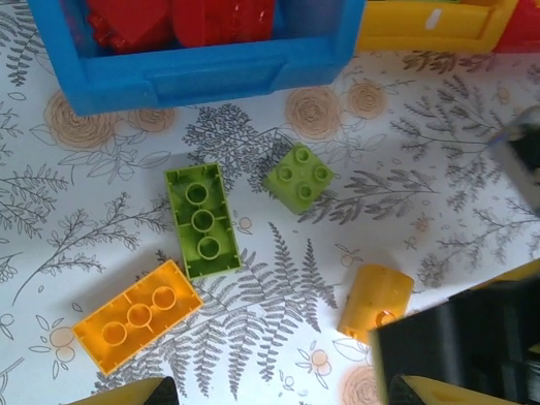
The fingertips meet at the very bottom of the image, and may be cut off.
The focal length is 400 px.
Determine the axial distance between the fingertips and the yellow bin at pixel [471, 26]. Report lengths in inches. approx. 9.2 inches
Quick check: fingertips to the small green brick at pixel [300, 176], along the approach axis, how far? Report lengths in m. approx. 0.174 metres
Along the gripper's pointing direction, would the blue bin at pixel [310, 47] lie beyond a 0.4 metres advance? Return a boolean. false
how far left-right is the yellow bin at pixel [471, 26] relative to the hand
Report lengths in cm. 12.8 centimetres to the right
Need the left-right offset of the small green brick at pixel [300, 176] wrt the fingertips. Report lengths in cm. 1.3 centimetres to the right
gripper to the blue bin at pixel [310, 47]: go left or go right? right
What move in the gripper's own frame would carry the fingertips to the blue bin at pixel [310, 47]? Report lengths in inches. 0.6 inches to the right / 3.0 inches up / 6.8 inches forward
